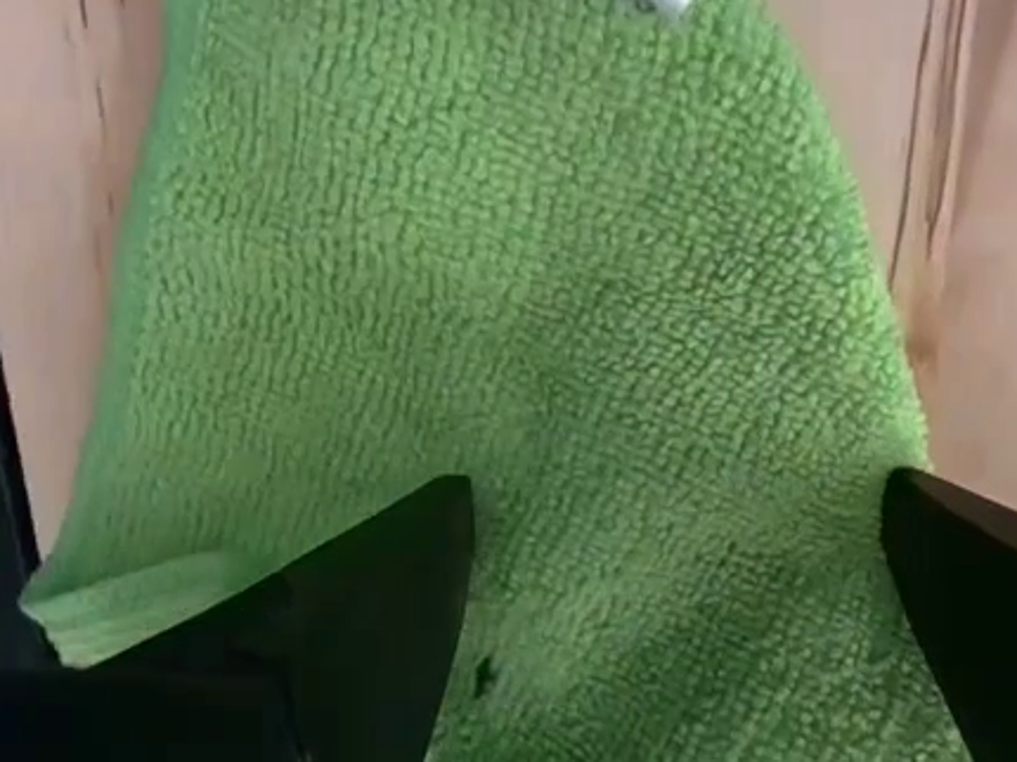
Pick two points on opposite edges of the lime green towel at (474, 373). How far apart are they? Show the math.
Physical size ≈ 11.2 cm
Edges: (100, 373), (911, 373)
Size in pixels = 911 − 100 = 811 px
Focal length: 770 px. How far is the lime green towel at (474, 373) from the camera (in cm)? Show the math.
Distance from the camera = focal length × physical size / size in pixels = 770 × 11.2 / 811 = 10.6 cm
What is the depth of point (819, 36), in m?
0.094
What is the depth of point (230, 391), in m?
0.106
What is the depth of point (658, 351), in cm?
10.1
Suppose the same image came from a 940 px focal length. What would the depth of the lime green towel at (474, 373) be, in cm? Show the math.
Distance from the camera = focal length × physical size / size in pixels = 940 × 11.2 / 811 = 13.0 cm
